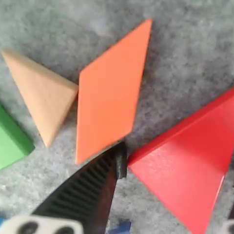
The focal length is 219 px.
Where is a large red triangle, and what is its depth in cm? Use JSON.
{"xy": [195, 156], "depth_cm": 11.5}
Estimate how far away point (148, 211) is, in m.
0.138
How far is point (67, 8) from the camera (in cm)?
9.2
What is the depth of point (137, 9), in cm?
9.2
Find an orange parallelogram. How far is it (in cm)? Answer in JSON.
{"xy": [110, 93], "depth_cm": 10.2}
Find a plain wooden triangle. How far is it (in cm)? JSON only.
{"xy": [42, 95], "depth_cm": 10.1}
